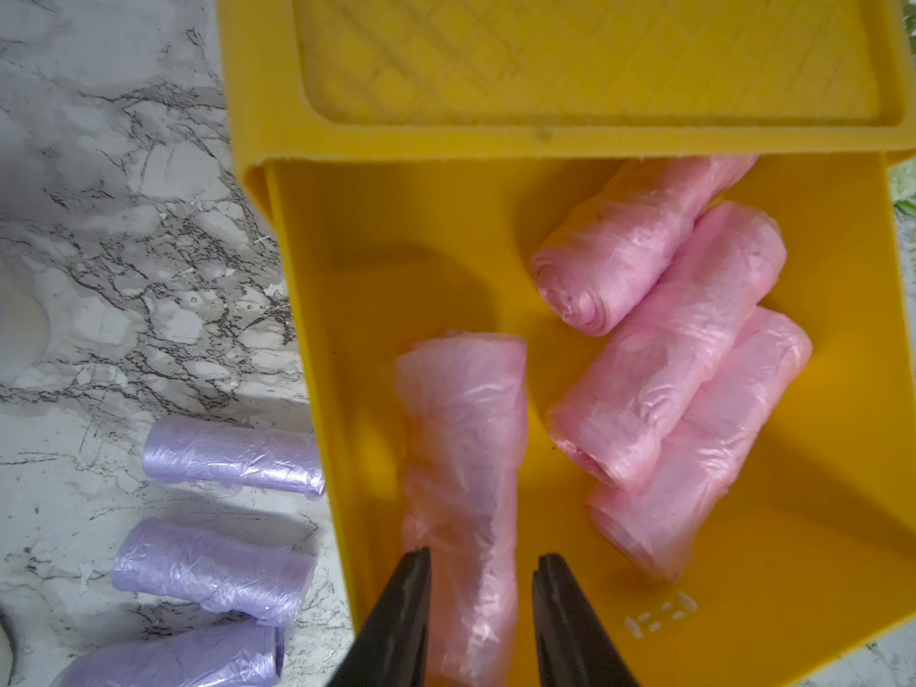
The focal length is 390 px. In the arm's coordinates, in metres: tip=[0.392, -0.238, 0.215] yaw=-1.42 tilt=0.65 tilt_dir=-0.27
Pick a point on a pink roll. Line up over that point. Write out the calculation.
Pink roll: at (599, 263)
Spot straight below the gripper: (477, 567)
Gap right in the image ≈ 0.045 m
Gap up in the image ≈ 0.080 m
Image right, in the arm's axes = (cos(yaw), sin(yaw)) = (cos(-1.42), sin(-1.42)) = (0.150, -0.989)
Image up, in the arm's axes = (-sin(yaw), cos(yaw)) = (0.989, 0.150)
Move = gap right × image right + gap up × image up = 0.045 × (0.150, -0.989) + 0.080 × (0.989, 0.150) = (0.086, -0.033) m
Goal = tip + move = (0.392, -0.238) + (0.086, -0.033) = (0.478, -0.271) m
Distance to move = √(0.086² + (-0.033)²) = 0.092 m
Lined up to begin with (within 0.02 m)? 0.092 ≥ 0.02, so no
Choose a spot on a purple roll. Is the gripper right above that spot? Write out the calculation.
Purple roll: at (191, 564)
Spot straight below the gripper: (477, 567)
Gap right in the image ≈ -0.118 m
Gap up in the image ≈ -0.047 m
Image right, in the arm's axes = (cos(yaw), sin(yaw)) = (cos(-1.42), sin(-1.42)) = (0.150, -0.989)
Image up, in the arm's axes = (-sin(yaw), cos(yaw)) = (0.989, 0.150)
Move = gap right × image right + gap up × image up = -0.118 × (0.150, -0.989) + (-0.047) × (0.989, 0.150) = (-0.064, 0.110) m
Goal = tip + move = (0.392, -0.238) + (-0.064, 0.110) = (0.328, -0.128) m
Distance to move = √((-0.064)² + 0.110²) = 0.127 m
Lined up (within 0.02 m)? 0.127 ≥ 0.02, so no
